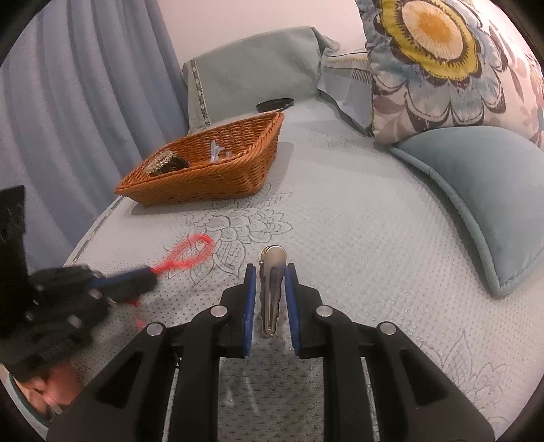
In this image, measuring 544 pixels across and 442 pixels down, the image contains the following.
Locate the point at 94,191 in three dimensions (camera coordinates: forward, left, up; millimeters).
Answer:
(551, 638, 106)

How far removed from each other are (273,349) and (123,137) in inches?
35.19

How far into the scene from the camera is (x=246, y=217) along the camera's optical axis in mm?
230

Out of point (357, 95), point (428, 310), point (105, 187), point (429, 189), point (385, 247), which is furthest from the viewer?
point (105, 187)

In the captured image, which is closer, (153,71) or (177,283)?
(177,283)

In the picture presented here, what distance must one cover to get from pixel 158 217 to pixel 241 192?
5.66 inches

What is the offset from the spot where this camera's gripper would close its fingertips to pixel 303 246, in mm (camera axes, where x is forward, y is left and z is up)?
(51, -27, 14)

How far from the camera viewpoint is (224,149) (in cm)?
37.1

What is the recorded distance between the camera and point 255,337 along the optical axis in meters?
0.125

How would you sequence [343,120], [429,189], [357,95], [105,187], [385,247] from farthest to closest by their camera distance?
[105,187]
[343,120]
[357,95]
[429,189]
[385,247]

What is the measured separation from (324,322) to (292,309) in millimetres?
16

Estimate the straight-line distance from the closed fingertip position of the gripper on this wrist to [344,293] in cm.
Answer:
5.4

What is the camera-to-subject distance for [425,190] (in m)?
0.209

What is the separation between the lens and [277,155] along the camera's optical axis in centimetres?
34.4

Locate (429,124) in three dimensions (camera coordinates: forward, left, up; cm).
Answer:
(21.3, -22.7, 13.9)

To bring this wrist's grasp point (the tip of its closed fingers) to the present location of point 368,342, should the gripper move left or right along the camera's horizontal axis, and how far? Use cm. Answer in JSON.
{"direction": "right", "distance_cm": 3.6}

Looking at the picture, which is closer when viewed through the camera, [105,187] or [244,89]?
[105,187]

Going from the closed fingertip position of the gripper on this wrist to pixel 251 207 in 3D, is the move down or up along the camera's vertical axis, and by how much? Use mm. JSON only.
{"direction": "up", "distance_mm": 52}

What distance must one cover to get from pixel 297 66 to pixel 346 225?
1.018 meters

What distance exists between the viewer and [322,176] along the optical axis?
0.263 meters

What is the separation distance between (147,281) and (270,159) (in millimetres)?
225

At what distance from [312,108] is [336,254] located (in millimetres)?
661

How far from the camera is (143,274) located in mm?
123

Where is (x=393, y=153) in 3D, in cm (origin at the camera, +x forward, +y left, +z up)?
(28.0, -19.5, 10.7)

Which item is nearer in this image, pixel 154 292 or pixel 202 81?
pixel 154 292

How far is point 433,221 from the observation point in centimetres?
17.1

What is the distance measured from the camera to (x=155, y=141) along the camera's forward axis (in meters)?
0.818
